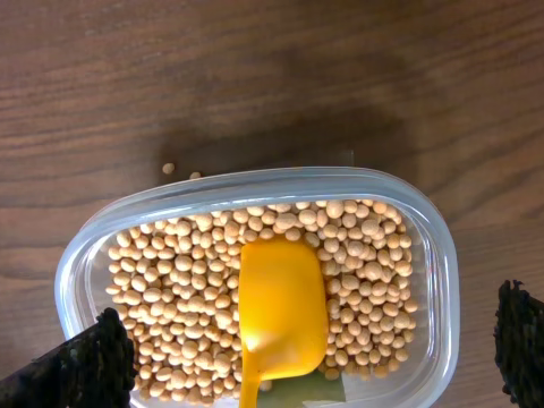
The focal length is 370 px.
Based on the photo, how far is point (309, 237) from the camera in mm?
161

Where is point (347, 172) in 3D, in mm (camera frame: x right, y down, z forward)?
(30, -12, 144)

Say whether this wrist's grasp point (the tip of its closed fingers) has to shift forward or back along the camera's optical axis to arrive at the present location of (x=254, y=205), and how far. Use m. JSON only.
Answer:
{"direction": "forward", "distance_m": 0.051}

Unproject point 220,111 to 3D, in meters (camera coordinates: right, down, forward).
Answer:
(-0.028, -0.050, 0.202)

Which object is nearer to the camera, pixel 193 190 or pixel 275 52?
pixel 193 190

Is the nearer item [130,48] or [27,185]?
[130,48]

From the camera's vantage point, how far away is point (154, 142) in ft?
0.685

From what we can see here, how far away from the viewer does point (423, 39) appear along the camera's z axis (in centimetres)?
18.7

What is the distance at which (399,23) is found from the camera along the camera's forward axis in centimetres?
18.6

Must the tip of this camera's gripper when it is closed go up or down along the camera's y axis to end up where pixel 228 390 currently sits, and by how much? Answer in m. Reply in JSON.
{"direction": "down", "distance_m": 0.055}

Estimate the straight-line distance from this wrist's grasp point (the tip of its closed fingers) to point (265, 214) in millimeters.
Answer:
70

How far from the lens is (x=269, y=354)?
15.7cm

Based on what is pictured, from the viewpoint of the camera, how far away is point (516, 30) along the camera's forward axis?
7.21 inches

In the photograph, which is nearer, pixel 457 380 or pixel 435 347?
pixel 435 347

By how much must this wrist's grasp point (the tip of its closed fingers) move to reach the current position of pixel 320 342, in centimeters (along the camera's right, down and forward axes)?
(1.4, 2.7, 6.6)

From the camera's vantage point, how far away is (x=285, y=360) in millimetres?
158

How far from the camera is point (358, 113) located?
7.81 inches

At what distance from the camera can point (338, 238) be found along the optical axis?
0.159 m

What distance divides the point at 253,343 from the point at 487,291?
15.8 centimetres

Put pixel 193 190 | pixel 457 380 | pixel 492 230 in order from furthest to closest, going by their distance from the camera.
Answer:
pixel 457 380 → pixel 492 230 → pixel 193 190

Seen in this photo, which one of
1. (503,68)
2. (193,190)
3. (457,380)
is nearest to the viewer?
(193,190)

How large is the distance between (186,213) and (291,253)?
0.155 ft

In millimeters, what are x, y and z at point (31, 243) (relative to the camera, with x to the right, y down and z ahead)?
(-143, 23, 228)

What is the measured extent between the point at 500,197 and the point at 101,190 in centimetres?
23.2

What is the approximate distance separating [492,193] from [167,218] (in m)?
0.180

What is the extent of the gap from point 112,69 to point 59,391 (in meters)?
0.172

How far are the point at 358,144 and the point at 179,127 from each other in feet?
0.326
